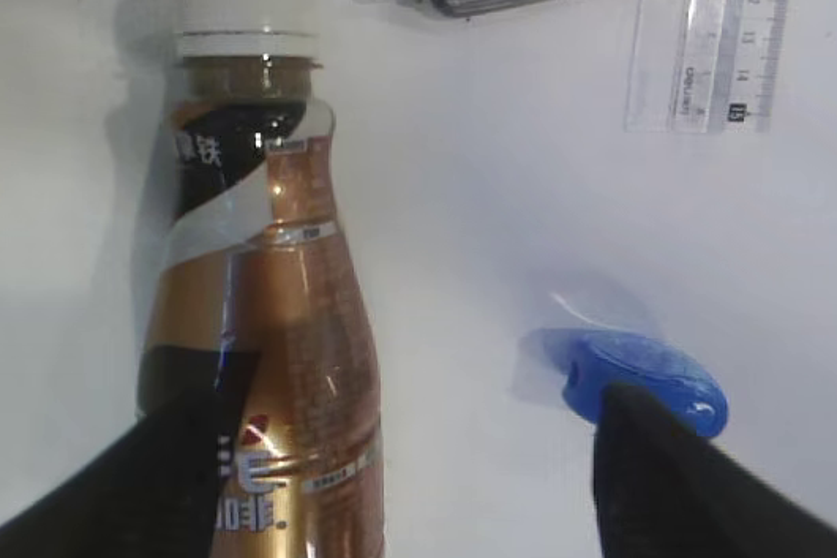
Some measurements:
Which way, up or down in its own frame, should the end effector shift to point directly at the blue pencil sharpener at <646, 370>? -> Shift down.
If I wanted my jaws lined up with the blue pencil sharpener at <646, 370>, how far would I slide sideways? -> Looks like 6.3 cm to the right.
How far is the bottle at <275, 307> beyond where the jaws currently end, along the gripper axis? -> About 4.8 cm along the axis.
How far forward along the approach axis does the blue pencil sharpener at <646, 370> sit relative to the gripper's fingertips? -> Around 7.7 cm to go.
